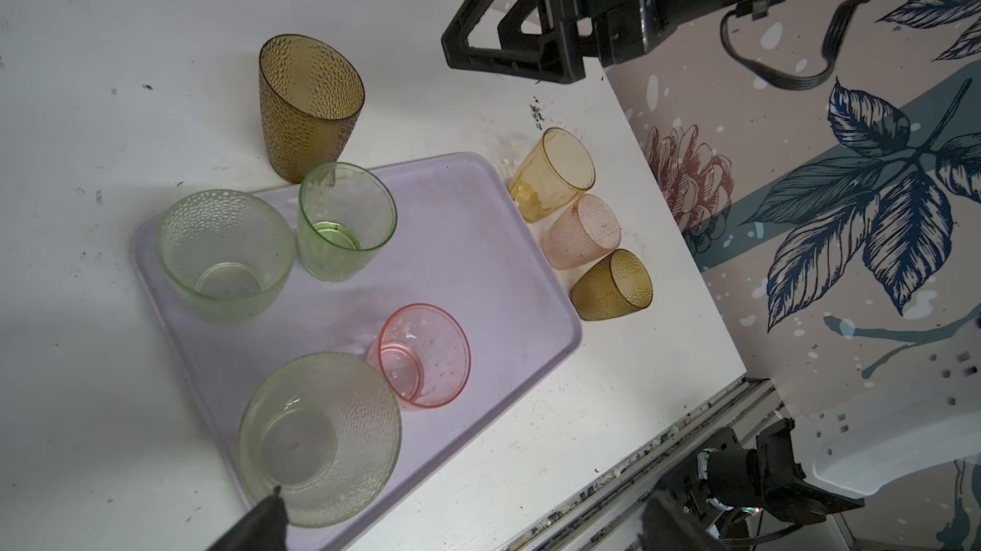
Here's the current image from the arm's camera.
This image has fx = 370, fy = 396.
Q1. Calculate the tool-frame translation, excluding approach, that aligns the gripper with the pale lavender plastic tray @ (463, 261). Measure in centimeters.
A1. right 0.5, down 6.2

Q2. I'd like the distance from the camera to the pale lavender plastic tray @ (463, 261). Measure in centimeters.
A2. 41.9

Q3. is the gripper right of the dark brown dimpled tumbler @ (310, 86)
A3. Yes

